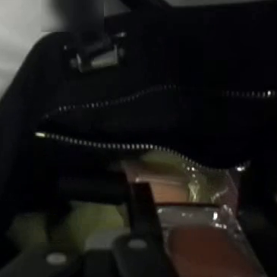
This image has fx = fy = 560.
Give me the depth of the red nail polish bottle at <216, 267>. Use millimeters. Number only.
140

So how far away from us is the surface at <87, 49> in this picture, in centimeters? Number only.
22.1

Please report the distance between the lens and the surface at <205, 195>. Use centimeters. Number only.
26.6

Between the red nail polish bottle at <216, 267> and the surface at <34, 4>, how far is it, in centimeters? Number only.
20.6

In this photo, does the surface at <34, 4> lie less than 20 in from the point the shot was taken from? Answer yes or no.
yes

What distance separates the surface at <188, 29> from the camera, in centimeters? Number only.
22.3

